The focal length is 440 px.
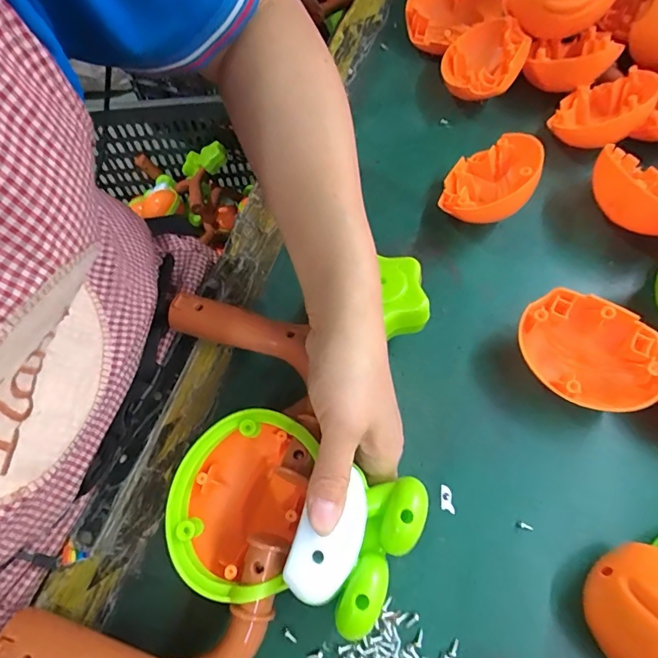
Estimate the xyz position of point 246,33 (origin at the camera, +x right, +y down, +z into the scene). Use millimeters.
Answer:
(-47, -170, 252)

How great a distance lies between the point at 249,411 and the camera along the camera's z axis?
258 mm

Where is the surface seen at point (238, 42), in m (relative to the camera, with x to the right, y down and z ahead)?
(-0.053, -0.168, 0.256)

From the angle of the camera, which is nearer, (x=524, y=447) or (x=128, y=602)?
(x=128, y=602)

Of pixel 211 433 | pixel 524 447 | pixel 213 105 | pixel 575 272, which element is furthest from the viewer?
pixel 213 105

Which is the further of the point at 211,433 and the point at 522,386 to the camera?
the point at 522,386

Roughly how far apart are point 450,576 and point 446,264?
226 millimetres

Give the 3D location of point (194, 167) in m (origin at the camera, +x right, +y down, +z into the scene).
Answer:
(-0.297, -0.357, 0.967)

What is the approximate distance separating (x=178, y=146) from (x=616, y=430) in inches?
38.22

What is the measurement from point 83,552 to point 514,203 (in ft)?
1.271

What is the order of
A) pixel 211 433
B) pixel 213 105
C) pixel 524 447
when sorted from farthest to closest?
pixel 213 105, pixel 524 447, pixel 211 433

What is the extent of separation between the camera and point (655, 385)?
11.07 inches

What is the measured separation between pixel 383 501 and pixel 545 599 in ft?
0.423

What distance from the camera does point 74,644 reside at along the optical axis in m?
0.232

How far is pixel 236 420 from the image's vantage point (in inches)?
10.07

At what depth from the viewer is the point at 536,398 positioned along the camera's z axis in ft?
1.034

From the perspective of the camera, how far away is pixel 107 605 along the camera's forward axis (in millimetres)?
262

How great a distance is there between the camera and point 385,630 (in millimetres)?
254

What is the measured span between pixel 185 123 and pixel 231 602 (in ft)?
3.119

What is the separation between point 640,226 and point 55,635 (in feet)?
1.588

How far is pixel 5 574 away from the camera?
25.8cm

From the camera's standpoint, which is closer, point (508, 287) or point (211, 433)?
point (211, 433)

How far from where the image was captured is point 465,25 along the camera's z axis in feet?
1.518
